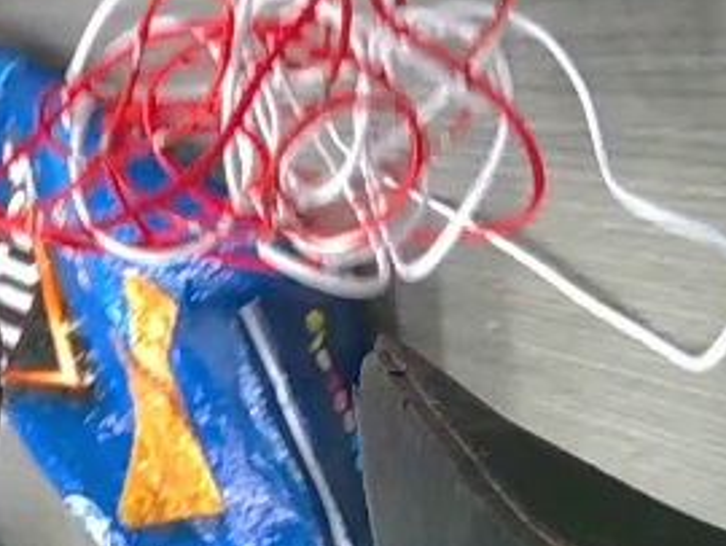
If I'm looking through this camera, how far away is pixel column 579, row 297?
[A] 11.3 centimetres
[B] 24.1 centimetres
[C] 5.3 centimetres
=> [B]
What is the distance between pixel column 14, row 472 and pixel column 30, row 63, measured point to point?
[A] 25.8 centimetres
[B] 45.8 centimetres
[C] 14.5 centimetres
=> [A]
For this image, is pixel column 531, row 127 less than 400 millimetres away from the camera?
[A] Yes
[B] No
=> [A]
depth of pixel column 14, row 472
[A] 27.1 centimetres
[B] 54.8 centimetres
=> [B]
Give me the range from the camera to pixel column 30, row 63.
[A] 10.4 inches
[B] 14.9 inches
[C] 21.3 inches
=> [B]
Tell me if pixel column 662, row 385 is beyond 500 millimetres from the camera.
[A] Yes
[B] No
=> [B]
